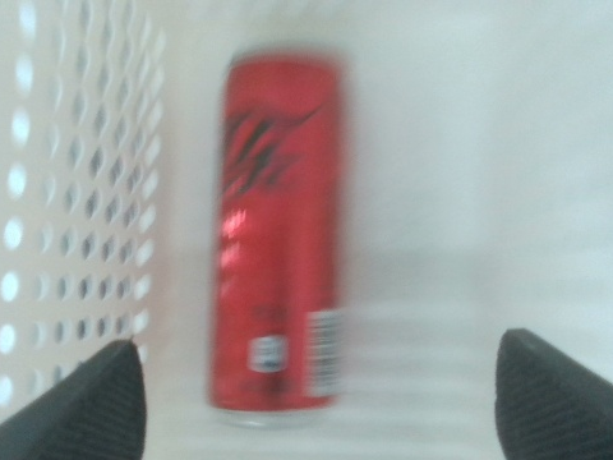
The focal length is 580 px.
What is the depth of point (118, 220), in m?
0.235
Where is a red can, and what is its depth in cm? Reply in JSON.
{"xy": [277, 230], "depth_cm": 20.8}
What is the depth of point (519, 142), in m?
0.276
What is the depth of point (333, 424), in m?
0.260
